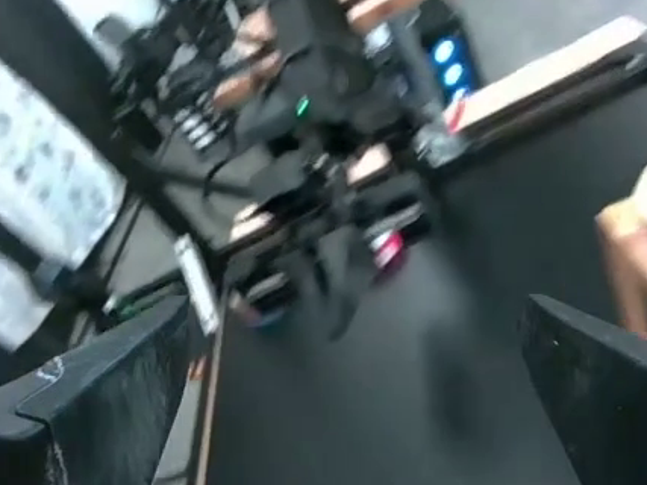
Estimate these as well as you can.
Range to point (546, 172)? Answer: Point (546, 172) sits about 0.638 metres away.
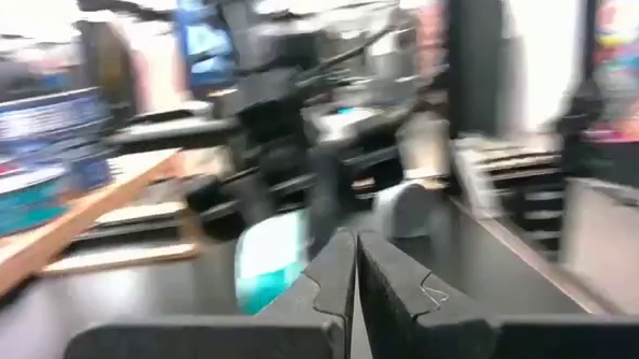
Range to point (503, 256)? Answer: Point (503, 256) sits about 0.440 metres away.
